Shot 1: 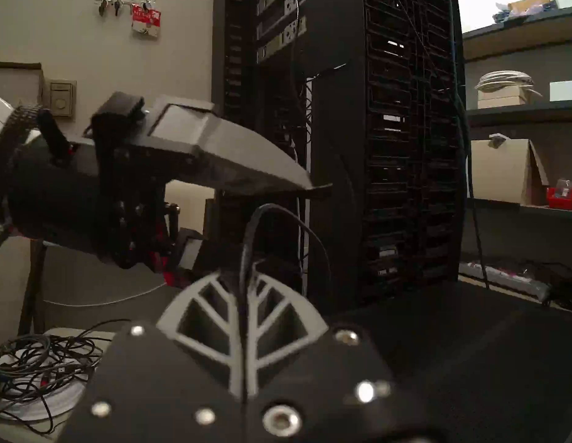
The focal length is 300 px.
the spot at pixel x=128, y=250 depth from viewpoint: 16.1 centimetres
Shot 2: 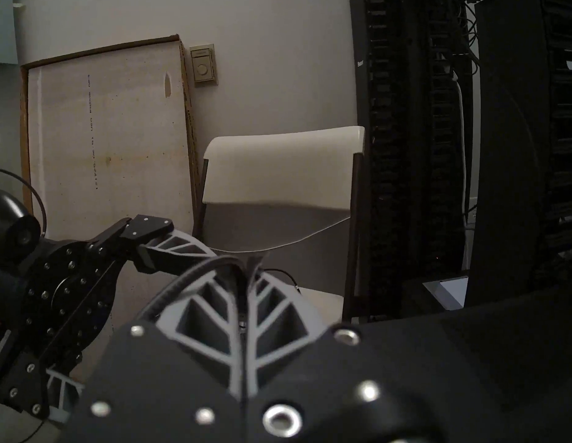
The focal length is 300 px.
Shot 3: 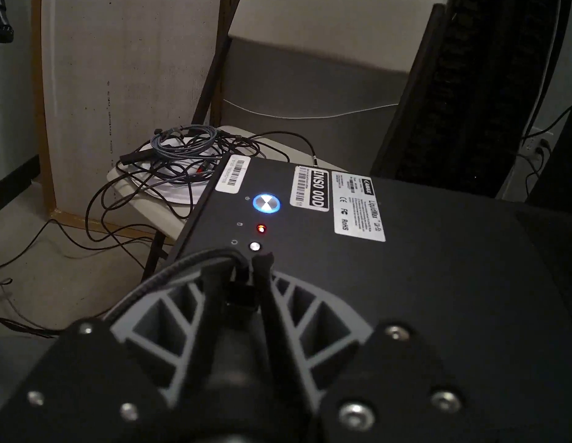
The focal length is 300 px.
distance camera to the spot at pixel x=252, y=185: 20.5 centimetres
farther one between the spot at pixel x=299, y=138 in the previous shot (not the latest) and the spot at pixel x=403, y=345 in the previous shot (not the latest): The spot at pixel x=299, y=138 in the previous shot (not the latest)
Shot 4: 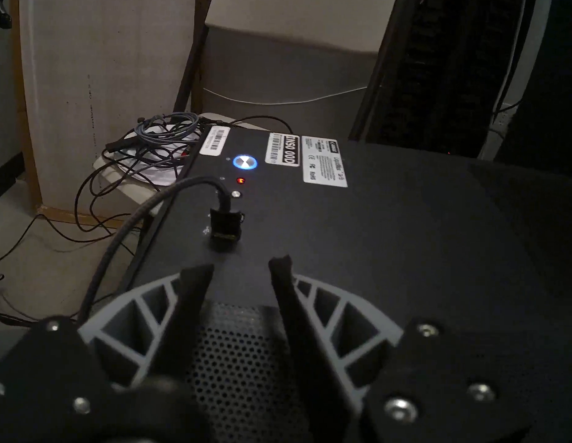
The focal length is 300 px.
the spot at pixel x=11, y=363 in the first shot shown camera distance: 48.8 centimetres
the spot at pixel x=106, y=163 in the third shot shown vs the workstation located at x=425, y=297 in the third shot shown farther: The spot at pixel x=106, y=163 in the third shot shown
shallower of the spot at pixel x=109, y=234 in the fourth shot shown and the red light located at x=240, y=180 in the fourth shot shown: The red light located at x=240, y=180 in the fourth shot shown
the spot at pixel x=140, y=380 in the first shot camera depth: 6.1 centimetres
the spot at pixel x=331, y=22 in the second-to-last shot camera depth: 59.5 centimetres
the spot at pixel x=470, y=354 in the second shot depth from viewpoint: 30.4 centimetres
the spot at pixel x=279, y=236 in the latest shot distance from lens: 16.7 centimetres
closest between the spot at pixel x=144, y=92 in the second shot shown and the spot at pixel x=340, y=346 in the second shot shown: The spot at pixel x=340, y=346 in the second shot shown
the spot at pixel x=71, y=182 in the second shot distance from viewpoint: 91.0 centimetres
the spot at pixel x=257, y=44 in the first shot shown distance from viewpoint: 99.0 centimetres
